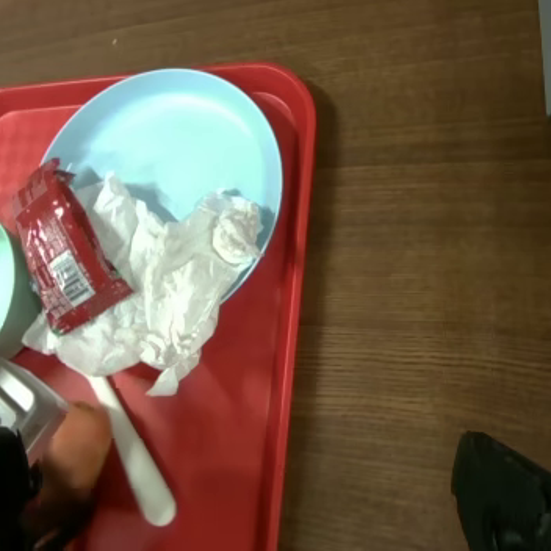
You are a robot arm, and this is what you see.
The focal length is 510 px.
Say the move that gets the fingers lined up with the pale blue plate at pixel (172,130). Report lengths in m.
0.046 m left and 0.011 m up, then it's aligned.
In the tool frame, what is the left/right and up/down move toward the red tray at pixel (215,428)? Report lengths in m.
The alignment correction needed for the red tray at pixel (215,428) in the end effector's frame is 0.013 m left and 0.141 m down.
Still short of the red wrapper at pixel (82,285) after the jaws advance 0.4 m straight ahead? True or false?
False.
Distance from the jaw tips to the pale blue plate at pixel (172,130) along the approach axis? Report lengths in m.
Close to 0.292 m.
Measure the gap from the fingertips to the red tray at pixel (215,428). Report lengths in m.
About 0.216 m straight-line.
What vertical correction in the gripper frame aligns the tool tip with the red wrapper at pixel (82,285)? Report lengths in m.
The TCP, moving up or down in the end effector's frame to center on the red wrapper at pixel (82,285), needs to go 0.067 m down.
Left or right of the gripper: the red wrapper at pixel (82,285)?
Left, that's it.
